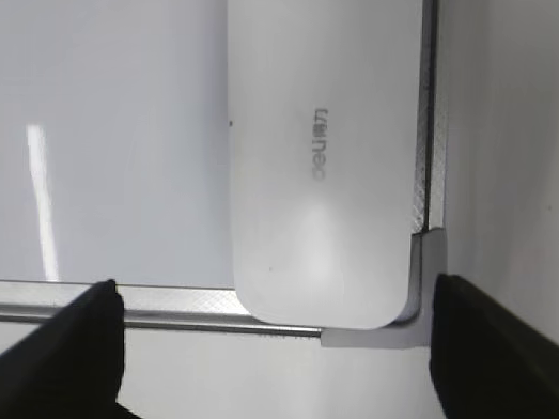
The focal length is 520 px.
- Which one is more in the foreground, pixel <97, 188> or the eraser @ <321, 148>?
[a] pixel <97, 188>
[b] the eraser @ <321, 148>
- [b]
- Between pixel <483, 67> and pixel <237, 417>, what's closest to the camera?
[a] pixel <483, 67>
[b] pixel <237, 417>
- [a]
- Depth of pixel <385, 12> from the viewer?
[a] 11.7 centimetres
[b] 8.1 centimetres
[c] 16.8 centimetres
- [c]
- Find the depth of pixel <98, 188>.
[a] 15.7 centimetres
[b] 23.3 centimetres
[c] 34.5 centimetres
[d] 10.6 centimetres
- [b]
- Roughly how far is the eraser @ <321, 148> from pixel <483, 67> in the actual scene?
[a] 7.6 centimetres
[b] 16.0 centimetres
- [a]
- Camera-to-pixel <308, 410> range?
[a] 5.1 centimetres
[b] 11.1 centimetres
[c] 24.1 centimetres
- [c]
